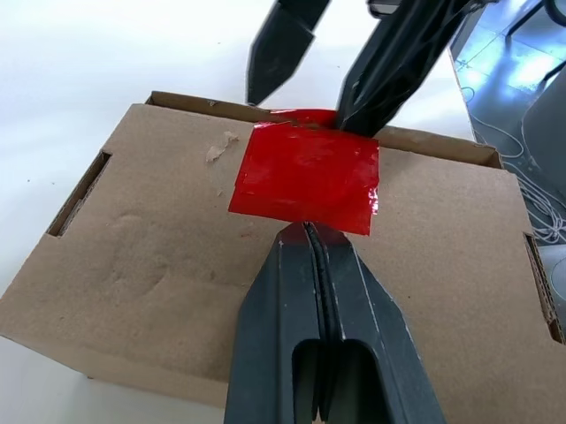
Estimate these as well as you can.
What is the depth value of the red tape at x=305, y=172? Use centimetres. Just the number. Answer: 11.7
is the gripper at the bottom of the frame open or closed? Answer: It looks closed, with its fingers pressed together at the tips.
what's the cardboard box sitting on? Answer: It's on a white tabletop.
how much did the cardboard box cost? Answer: Can't tell the box's price from the photo.
